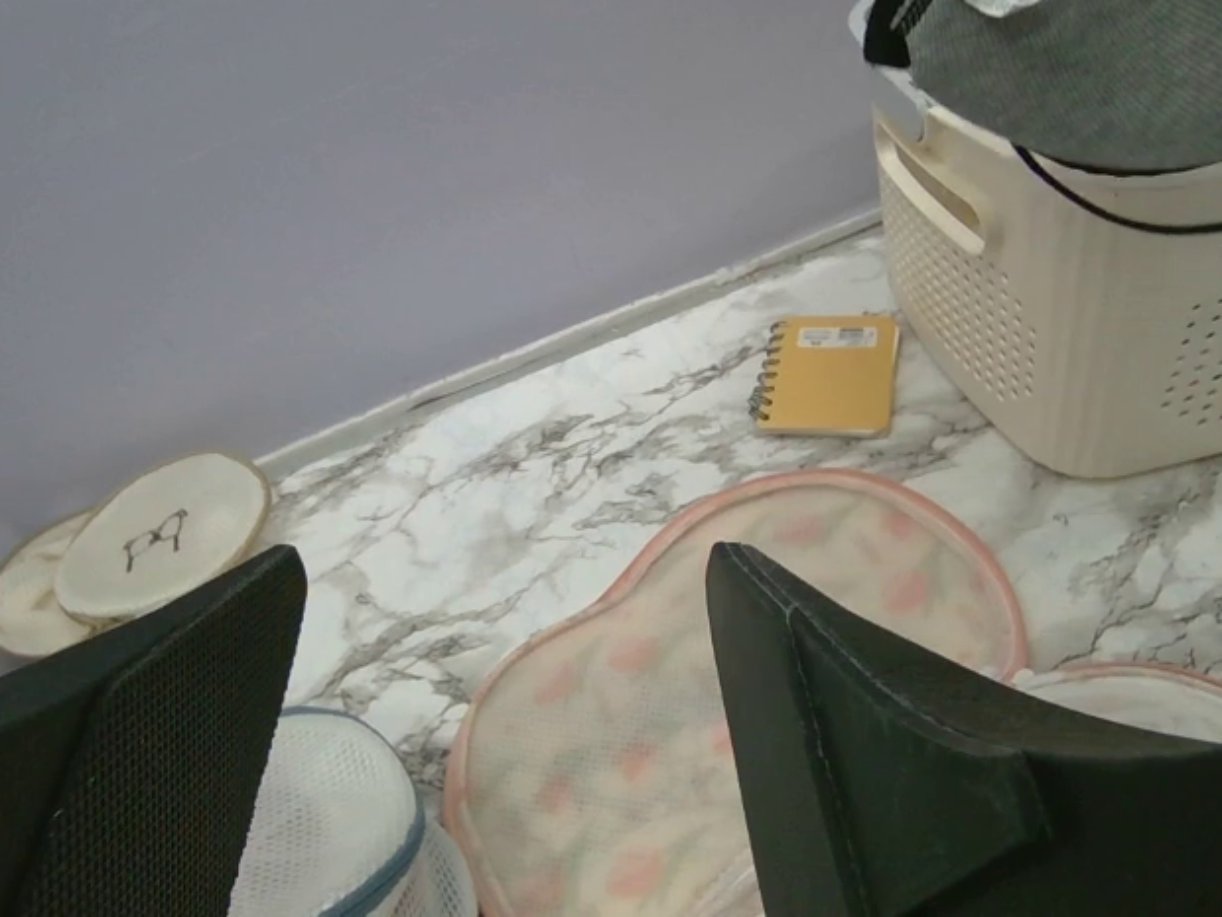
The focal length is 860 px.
The estimated width of the yellow notebook located at <830, 359> is 0.083 metres.
